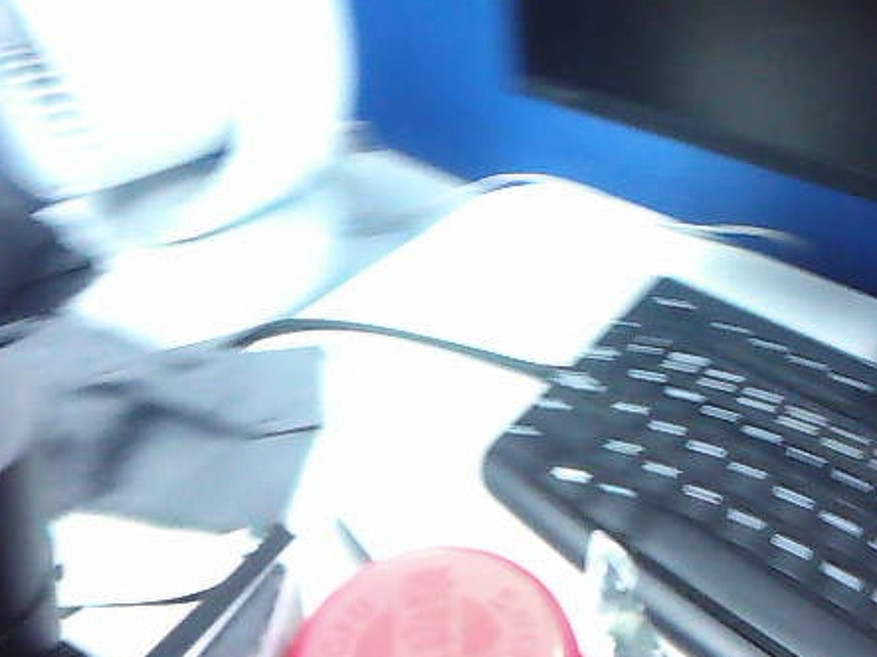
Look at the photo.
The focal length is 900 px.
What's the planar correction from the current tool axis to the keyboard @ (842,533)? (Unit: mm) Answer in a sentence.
The gripper should go 124 millimetres to the right and 193 millimetres down.

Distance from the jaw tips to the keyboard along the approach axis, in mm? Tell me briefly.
Approximately 168 millimetres.

